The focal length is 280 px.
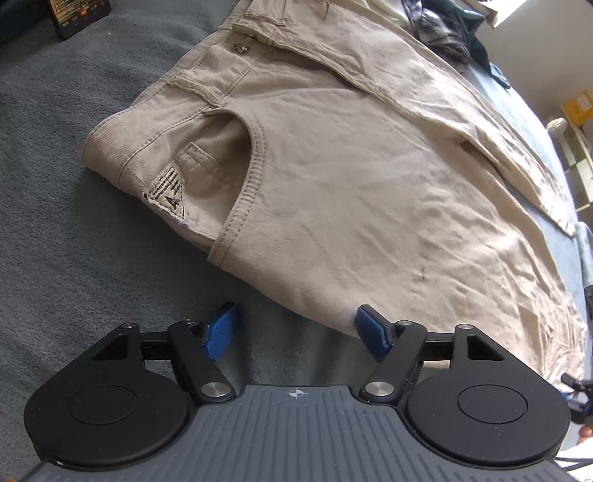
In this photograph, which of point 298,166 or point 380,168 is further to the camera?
point 380,168

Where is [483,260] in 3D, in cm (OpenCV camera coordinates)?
(19.0, 1.6, 23.8)

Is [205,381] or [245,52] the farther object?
[245,52]

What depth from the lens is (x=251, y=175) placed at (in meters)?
0.159

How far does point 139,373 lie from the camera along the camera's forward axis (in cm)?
6.2

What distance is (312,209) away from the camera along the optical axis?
0.571 feet

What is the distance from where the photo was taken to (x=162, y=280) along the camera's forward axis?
142mm

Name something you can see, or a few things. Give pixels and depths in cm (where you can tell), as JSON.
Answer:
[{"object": "beige trousers", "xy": [333, 167], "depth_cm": 19.2}, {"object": "grey-blue blanket", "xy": [74, 241], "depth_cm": 12.6}, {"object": "dark phone", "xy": [79, 14]}, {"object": "metal button", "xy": [240, 47], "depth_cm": 20.8}, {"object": "printed label", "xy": [166, 193], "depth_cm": 13.8}]

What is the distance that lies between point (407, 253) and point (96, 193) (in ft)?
0.733

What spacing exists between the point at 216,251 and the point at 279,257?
0.114ft

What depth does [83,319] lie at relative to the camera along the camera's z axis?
0.116 metres

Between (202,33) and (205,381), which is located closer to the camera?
(205,381)

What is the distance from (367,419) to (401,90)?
0.312 metres

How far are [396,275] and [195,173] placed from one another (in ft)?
0.506

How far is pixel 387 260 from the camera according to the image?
0.195m

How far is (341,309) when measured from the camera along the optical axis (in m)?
0.162

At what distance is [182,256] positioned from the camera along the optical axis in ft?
0.494

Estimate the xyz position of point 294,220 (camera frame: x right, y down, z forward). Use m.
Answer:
(-0.002, -0.014, 0.165)
